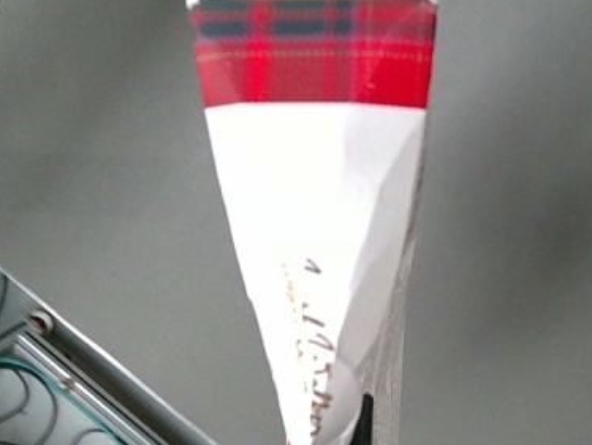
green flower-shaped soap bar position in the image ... not visible
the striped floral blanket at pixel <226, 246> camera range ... striped floral blanket not visible
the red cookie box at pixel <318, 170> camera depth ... 108 millimeters
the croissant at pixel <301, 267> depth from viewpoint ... not in view
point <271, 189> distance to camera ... 110 millimeters
